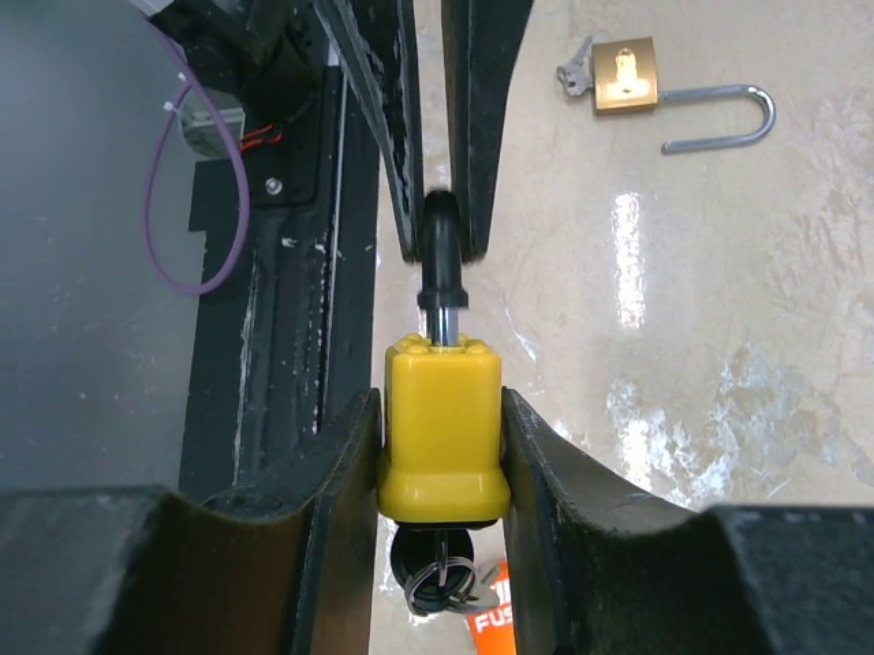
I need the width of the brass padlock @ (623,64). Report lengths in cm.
~4.5 centimetres.

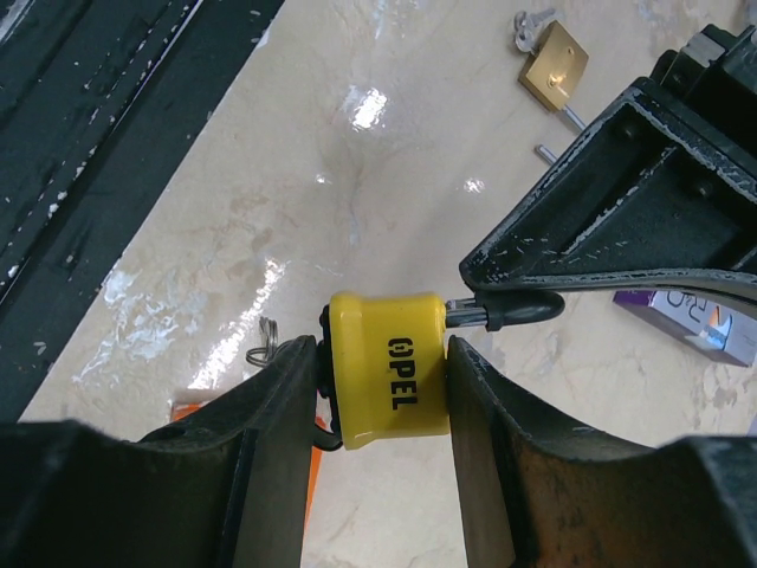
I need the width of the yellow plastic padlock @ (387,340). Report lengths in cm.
~3.3 centimetres.

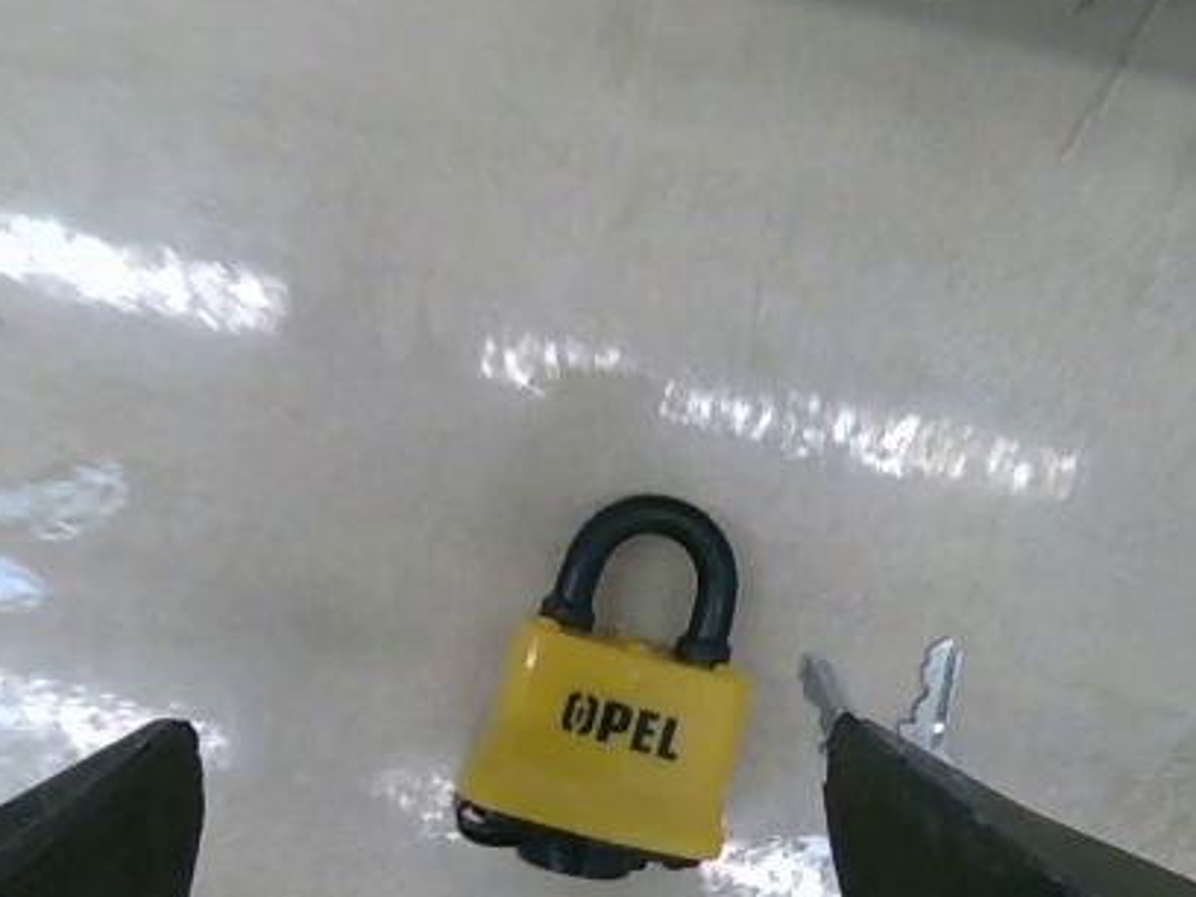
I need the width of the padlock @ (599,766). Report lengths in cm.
~4.3 centimetres.

